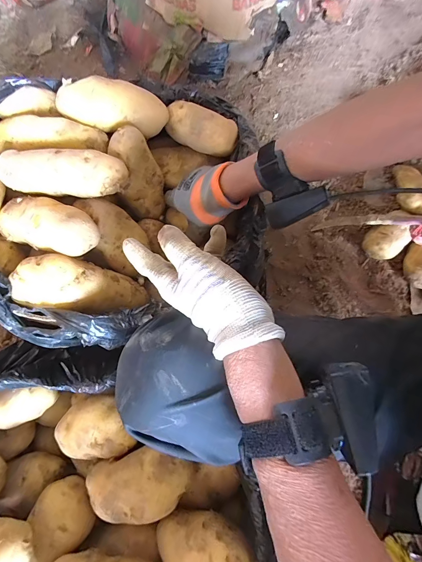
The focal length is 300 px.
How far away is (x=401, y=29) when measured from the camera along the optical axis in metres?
0.90

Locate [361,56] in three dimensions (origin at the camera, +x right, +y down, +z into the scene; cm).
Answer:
(42.6, -66.1, 88.7)

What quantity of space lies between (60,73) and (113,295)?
942 mm

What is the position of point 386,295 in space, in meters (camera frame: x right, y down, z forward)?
(0.362, 0.025, 0.686)

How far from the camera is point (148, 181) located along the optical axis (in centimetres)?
45.3

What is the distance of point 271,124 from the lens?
0.83 metres

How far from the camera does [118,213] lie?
41.5 cm

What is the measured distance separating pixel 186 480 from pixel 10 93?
0.58 metres

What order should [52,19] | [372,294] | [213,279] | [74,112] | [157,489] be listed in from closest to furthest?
[213,279] < [157,489] < [74,112] < [372,294] < [52,19]

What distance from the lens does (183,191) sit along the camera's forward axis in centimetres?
43.9

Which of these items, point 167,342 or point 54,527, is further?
point 54,527

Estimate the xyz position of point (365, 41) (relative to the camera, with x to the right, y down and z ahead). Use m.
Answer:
(0.439, -0.710, 0.893)

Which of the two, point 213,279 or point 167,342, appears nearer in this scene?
point 213,279

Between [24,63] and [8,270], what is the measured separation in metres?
0.91

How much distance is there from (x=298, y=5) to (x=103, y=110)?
69.9 centimetres

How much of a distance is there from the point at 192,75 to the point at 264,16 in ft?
0.73

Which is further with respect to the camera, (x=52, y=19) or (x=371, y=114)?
(x=52, y=19)

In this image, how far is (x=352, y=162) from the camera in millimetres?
308

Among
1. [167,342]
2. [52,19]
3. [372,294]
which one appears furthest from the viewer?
[52,19]

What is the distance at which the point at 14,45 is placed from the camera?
0.88 metres

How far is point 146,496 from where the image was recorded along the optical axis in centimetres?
34.3

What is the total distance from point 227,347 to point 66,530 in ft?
1.11

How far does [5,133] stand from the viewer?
0.39 metres
